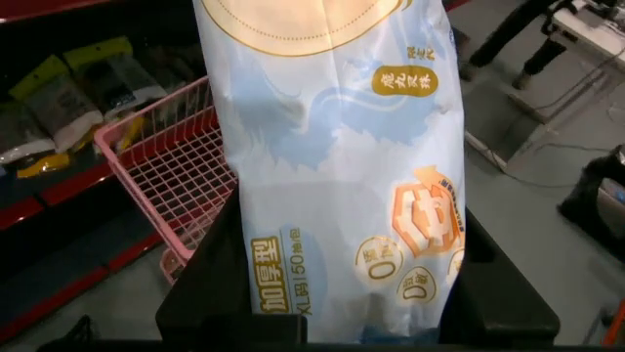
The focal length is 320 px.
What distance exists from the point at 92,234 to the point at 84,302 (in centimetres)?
21.8

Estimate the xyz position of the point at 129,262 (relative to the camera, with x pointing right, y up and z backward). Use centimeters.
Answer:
(-61.9, -29.9, -111.1)

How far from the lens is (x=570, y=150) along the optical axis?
1.990m

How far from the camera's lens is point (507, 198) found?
1659 millimetres

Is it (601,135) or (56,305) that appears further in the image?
(601,135)

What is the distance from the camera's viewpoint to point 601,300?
1.489m

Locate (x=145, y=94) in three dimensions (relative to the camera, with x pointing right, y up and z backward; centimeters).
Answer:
(-41.2, 20.7, -81.4)

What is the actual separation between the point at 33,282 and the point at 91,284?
0.485ft

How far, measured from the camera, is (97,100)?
778mm

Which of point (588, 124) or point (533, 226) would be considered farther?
point (588, 124)

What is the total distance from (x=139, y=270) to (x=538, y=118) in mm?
2372

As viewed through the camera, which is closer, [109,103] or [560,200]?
[109,103]

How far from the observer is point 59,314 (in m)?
1.009

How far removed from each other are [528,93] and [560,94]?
28.6cm

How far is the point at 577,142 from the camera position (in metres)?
2.046

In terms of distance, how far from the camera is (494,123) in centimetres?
193.9

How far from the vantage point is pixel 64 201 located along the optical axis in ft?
2.519
